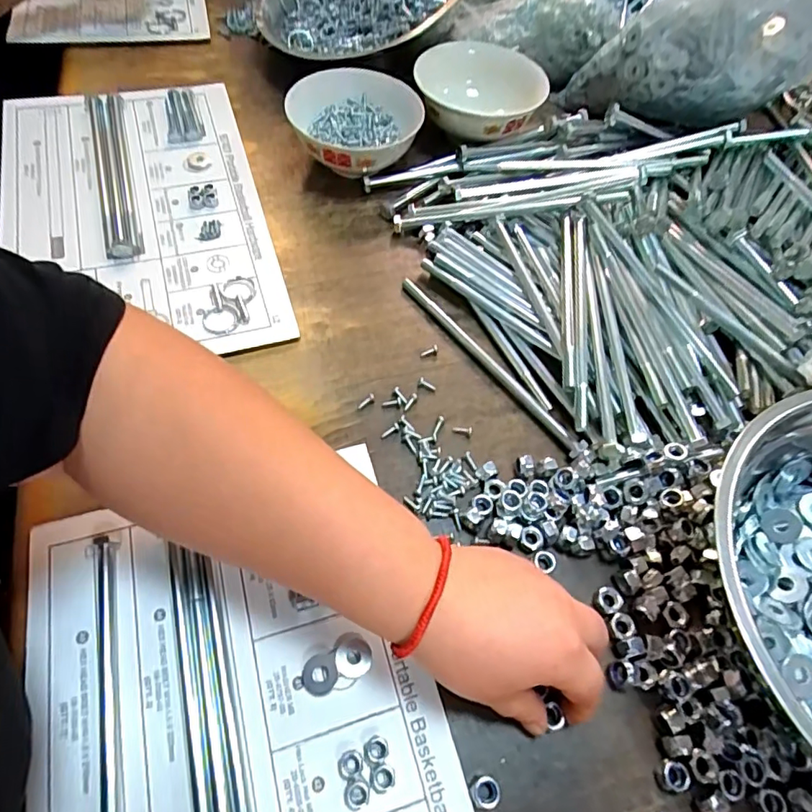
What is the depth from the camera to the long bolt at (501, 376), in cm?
44.4
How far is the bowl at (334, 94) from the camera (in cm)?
54.4
